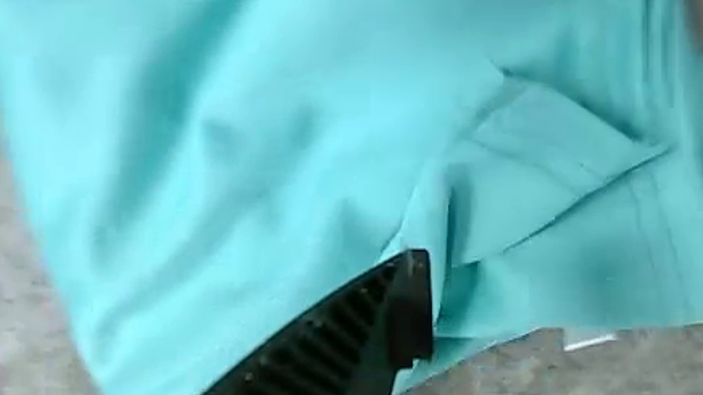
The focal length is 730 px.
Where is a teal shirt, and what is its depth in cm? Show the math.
Pixel: (366, 81)
Opposite edges: (12, 163), (688, 16)
Span in the image = sqrt((688 - 12)**2 + (163 - 16)**2) = 692 px
Real span ~ 19.5 cm
Depth = focal length * real span / span in the image = 730 * 19.5 / 692 = 20.6 cm
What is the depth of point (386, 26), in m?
0.20
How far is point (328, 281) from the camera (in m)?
0.21
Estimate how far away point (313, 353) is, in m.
0.10
